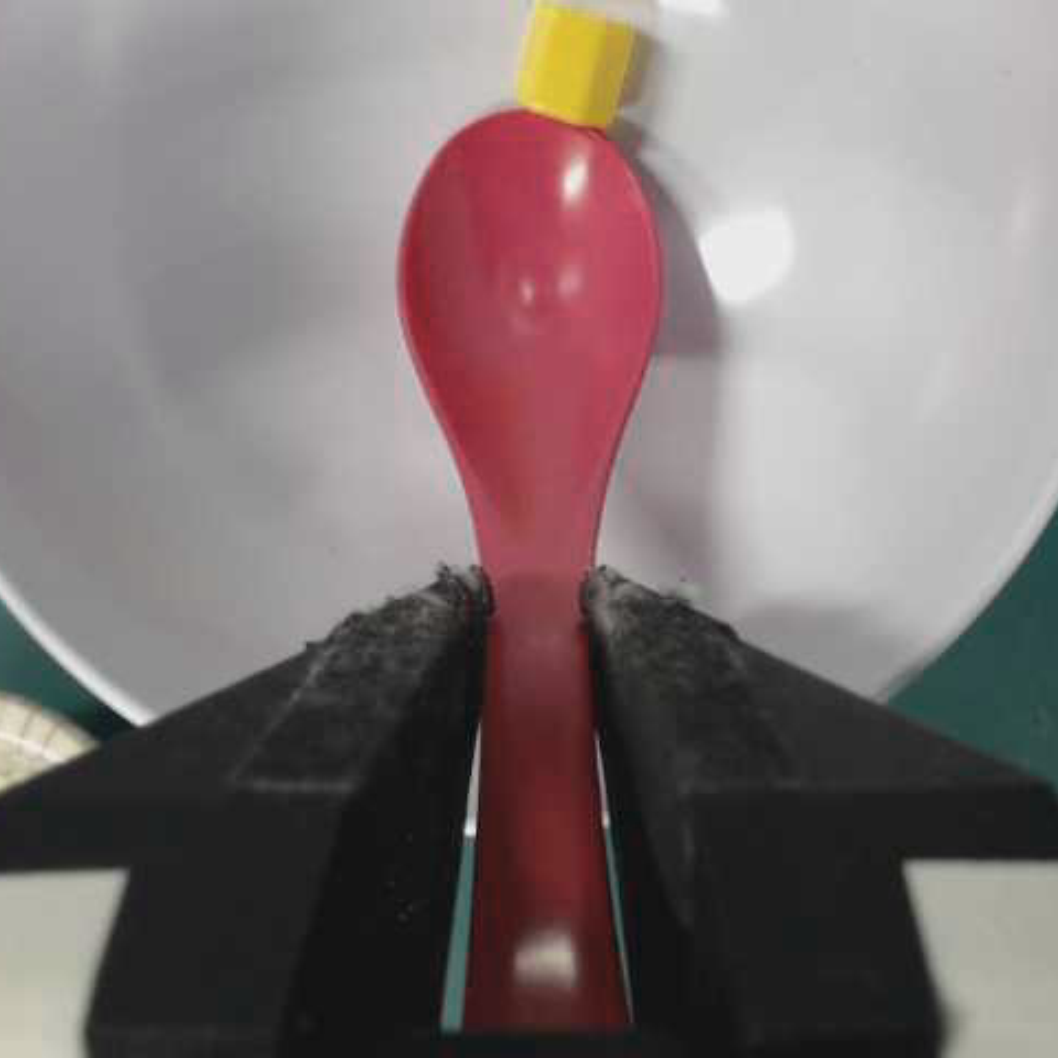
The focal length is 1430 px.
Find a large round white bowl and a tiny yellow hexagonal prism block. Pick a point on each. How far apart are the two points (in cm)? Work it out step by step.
Large round white bowl: at (133, 331), depth ~ 21.1 cm
Tiny yellow hexagonal prism block: at (576, 58), depth ~ 20.1 cm
Offset in the image plane ~ 7.5 cm
Depth offset = 21.1 - 20.1 = 1.0 cm
Total distance = sqrt(offset in the image plane**2 + depth offset**2) = sqrt(7.5**2 + 1.0**2) = 7.6 cm
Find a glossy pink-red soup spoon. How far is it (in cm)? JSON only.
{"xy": [530, 331], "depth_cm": 19.4}
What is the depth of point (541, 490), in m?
0.18
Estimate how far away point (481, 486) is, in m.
0.18
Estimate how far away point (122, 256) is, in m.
0.21
